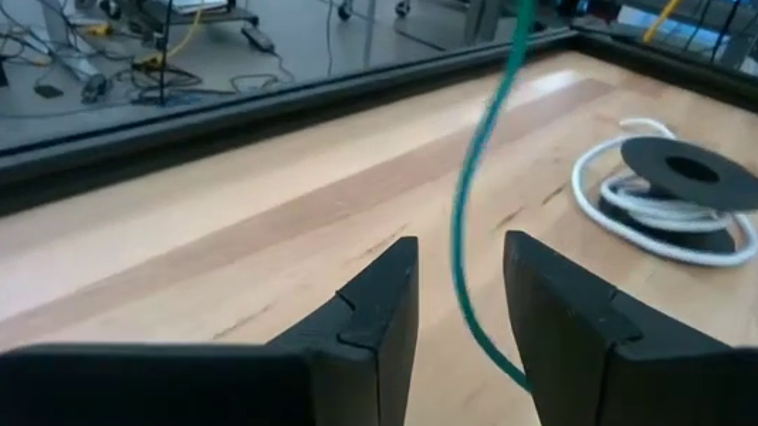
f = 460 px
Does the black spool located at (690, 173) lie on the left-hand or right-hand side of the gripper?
right
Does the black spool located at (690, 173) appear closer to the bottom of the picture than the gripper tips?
No
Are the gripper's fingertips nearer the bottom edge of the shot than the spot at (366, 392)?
No
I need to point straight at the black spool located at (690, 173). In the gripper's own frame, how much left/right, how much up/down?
12.6 centimetres to the right, then 2.1 centimetres down
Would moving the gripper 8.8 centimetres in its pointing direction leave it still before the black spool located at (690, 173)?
Yes
